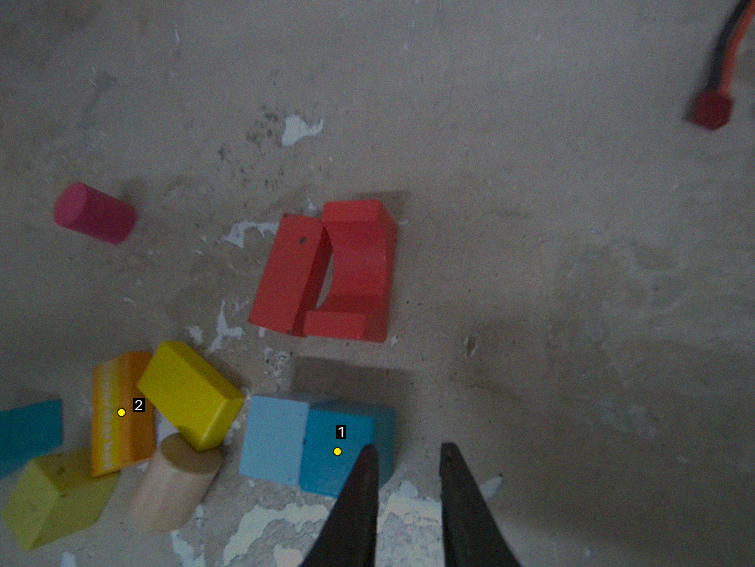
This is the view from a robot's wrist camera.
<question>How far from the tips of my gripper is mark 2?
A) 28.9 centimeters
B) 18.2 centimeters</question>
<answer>B</answer>
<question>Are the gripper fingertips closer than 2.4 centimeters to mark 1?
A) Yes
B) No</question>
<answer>B</answer>
